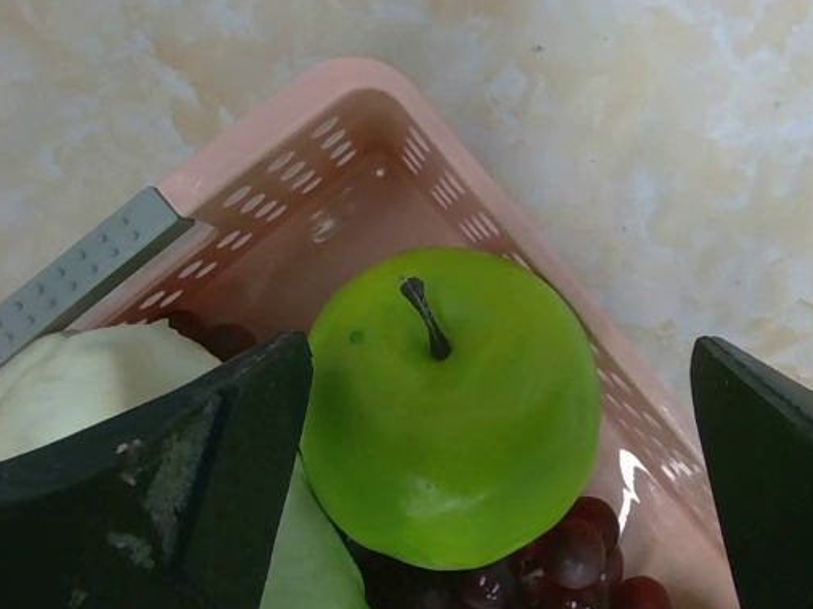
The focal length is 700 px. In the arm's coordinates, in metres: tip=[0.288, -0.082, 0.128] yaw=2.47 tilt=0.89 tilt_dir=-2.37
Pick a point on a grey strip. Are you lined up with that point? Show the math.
Grey strip: at (145, 225)
Going straight down, the gripper lands at: (489, 351)
Error right in the image ≈ -0.082 m
Error up in the image ≈ 0.029 m
Image right, in the arm's axes = (cos(yaw), sin(yaw)) = (cos(2.47), sin(2.47)) = (-0.783, 0.622)
Image up, in the arm's axes = (-sin(yaw), cos(yaw)) = (-0.622, -0.783)
Move = error right · image right + error up · image up = -0.082 · (-0.783, 0.622) + 0.029 · (-0.622, -0.783) = (0.046, -0.074) m
New position = tip + move = (0.288, -0.082) + (0.046, -0.074) = (0.334, -0.156) m
Length of the move = √(0.046² + (-0.074)²) = 0.087 m
Lined up (within 0.02 m)? 0.087 ≥ 0.02, so no
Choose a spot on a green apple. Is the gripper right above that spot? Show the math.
Green apple: at (452, 425)
Going straight down, the gripper lands at: (489, 351)
Error right in the image ≈ -0.010 m
Error up in the image ≈ -0.015 m
Image right, in the arm's axes = (cos(yaw), sin(yaw)) = (cos(2.47), sin(2.47)) = (-0.783, 0.622)
Image up, in the arm's axes = (-sin(yaw), cos(yaw)) = (-0.622, -0.783)
Move = error right · image right + error up · image up = -0.010 · (-0.783, 0.622) + (-0.015) · (-0.622, -0.783) = (0.017, 0.006) m
New position = tip + move = (0.288, -0.082) + (0.017, 0.006) = (0.305, -0.076) m
Length of the move = √(0.017² + 0.006²) = 0.018 m
Lined up (within 0.02 m)? 0.018 < 0.02, so yes
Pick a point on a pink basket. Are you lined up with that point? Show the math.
Pink basket: at (339, 193)
Going straight down, the gripper lands at: (489, 351)
Error right in the image ≈ -0.040 m
Error up in the image ≈ 0.047 m
Image right, in the arm's axes = (cos(yaw), sin(yaw)) = (cos(2.47), sin(2.47)) = (-0.783, 0.622)
Image up, in the arm's axes = (-sin(yaw), cos(yaw)) = (-0.622, -0.783)
Move = error right · image right + error up · image up = -0.040 · (-0.783, 0.622) + 0.047 · (-0.622, -0.783) = (0.002, -0.062) m
New position = tip + move = (0.288, -0.082) + (0.002, -0.062) = (0.290, -0.144) m
Length of the move = √(0.002² + (-0.062)²) = 0.062 m
Lined up (within 0.02 m)? 0.062 ≥ 0.02, so no
